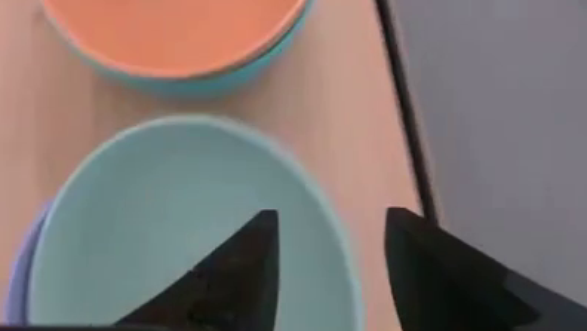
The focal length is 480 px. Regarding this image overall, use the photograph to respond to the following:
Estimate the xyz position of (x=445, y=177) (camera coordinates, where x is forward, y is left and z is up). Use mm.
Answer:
(1238, -388, -29)

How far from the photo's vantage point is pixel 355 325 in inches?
8.44

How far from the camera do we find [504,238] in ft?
4.000

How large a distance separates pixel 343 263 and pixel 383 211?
0.095m

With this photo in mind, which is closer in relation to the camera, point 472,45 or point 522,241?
point 522,241

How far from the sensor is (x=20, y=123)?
33.3cm

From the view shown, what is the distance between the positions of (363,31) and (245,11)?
10.4 cm

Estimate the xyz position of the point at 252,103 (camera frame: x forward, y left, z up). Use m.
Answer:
(0.314, 0.027, 0.041)

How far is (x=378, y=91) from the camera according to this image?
0.329 metres

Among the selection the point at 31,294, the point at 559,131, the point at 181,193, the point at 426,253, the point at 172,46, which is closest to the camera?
the point at 426,253

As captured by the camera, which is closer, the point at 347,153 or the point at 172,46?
the point at 172,46

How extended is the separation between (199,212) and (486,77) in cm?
124.9

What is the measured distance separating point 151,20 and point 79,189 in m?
0.121

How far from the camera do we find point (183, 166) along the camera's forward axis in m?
0.227

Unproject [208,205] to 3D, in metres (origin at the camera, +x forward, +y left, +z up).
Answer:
(0.236, 0.042, -0.019)

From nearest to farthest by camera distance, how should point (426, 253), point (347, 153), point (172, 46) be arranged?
point (426, 253) → point (172, 46) → point (347, 153)

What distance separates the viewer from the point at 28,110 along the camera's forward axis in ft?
1.103

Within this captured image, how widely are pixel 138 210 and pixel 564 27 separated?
149.4cm

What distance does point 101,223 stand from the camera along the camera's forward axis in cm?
21.8

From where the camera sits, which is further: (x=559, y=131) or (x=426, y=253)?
(x=559, y=131)

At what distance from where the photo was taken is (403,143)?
324 millimetres

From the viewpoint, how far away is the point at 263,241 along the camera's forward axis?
0.283 ft

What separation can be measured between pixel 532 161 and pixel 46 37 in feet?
4.053
